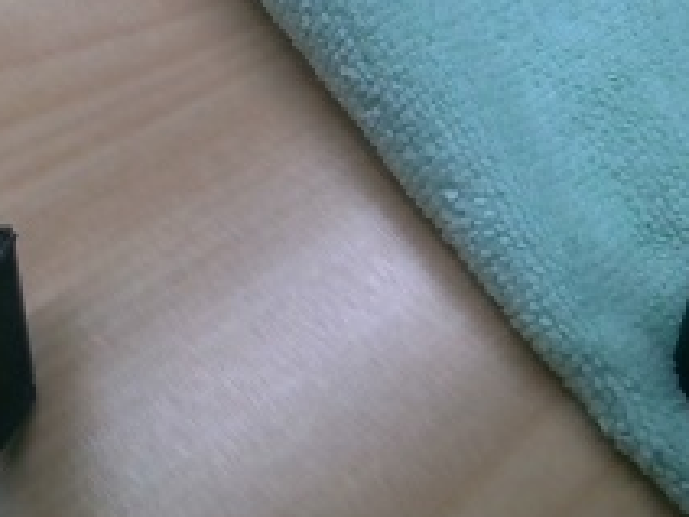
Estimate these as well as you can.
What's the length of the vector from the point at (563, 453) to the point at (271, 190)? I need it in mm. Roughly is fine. 57
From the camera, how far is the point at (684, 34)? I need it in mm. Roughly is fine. 111
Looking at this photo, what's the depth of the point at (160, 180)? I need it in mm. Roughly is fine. 110
